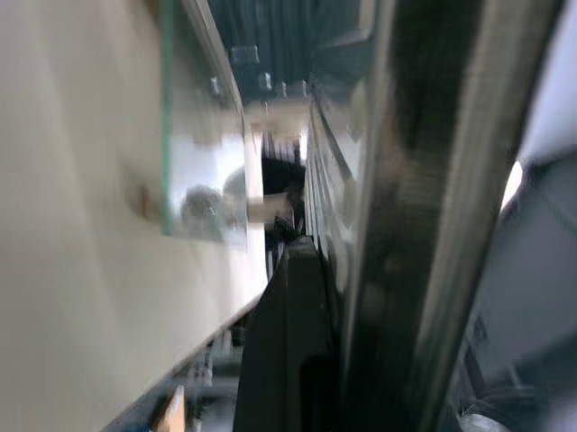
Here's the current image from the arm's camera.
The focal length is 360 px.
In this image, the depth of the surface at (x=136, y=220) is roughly 0.18 m.
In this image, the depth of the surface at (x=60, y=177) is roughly 0.13 m.
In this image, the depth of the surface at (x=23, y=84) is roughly 0.12 m.
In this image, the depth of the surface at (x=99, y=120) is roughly 0.15 m.
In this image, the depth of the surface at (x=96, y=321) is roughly 0.15 m.
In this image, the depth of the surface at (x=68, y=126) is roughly 0.14 m.
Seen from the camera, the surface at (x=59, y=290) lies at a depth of 0.13 m.
